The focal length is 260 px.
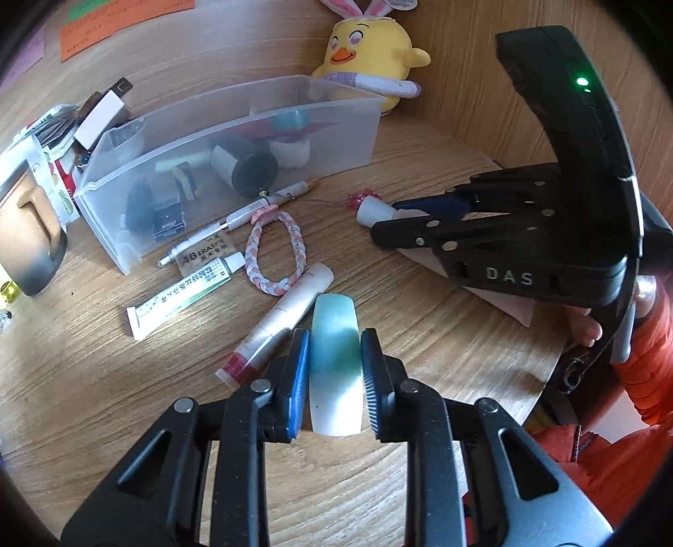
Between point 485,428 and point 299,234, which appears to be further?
point 299,234

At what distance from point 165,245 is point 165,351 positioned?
0.088 m

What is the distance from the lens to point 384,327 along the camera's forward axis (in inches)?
5.50

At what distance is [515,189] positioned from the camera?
12.5cm

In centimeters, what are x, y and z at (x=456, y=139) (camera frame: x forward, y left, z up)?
(33.2, -18.6, 20.6)

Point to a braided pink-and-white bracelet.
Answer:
(274, 253)

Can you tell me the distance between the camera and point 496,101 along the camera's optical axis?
9.70 inches

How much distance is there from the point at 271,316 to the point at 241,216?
0.296 feet

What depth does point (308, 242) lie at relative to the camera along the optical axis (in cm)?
17.6

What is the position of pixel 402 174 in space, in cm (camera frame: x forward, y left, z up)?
(24.3, -6.7, 9.9)

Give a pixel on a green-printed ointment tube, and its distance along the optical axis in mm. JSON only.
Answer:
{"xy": [181, 295], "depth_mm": 128}

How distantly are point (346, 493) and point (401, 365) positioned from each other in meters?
0.067

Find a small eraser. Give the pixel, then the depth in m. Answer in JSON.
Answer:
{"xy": [206, 253], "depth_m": 0.152}

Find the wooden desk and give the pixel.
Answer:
[105, 400]

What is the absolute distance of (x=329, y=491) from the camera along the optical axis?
8.4 centimetres

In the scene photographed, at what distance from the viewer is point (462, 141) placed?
33.1cm

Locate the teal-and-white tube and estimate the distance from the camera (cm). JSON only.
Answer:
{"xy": [335, 358], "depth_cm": 10.9}

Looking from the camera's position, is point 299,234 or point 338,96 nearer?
point 299,234

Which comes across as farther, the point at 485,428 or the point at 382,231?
the point at 382,231

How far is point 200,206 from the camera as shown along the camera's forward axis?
6.57 inches

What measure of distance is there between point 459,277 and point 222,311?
12.7 centimetres

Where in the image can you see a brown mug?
(30, 236)

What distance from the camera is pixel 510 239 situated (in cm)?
9.3
